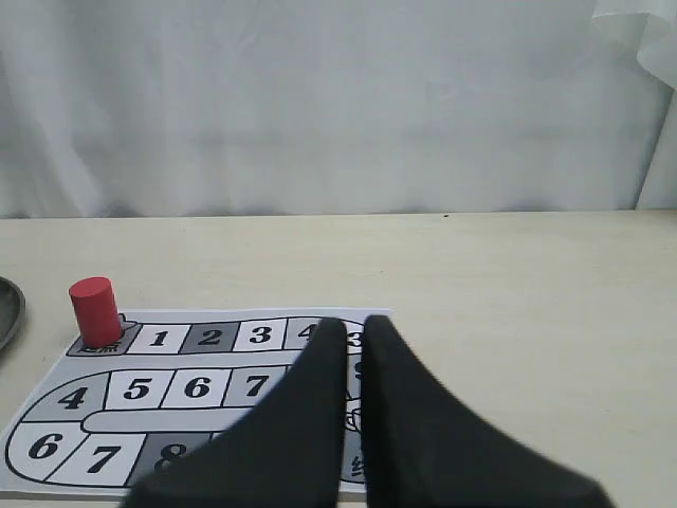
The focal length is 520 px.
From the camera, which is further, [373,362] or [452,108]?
[452,108]

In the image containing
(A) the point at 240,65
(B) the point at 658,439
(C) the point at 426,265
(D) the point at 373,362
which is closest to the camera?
(D) the point at 373,362

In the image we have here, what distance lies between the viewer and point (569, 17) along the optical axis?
63.7 centimetres

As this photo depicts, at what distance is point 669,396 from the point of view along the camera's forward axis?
408 mm

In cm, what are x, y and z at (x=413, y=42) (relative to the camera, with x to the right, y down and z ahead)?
(9.4, -23.7, 65.3)

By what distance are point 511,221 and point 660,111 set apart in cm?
23.4

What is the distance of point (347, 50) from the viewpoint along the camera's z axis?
0.657m

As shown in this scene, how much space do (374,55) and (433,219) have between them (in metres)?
0.232

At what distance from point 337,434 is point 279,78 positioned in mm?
646

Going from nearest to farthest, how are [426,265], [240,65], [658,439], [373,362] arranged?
[373,362] → [658,439] → [426,265] → [240,65]

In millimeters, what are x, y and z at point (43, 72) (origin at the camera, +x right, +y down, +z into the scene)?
(-372, -204, 668)

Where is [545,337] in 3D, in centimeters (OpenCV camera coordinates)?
(19.0, 9.5, 47.9)

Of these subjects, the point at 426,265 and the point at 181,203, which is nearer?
the point at 426,265

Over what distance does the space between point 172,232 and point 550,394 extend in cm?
49.5

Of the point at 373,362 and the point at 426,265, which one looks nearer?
the point at 373,362

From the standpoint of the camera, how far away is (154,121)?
696 millimetres

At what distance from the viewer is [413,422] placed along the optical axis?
0.234ft

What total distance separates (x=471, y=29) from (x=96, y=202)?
55.7cm

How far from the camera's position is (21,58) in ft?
2.164

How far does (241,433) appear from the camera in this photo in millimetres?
68

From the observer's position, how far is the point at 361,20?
641mm

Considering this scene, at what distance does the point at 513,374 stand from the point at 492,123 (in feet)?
1.234

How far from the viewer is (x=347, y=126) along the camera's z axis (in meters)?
0.698
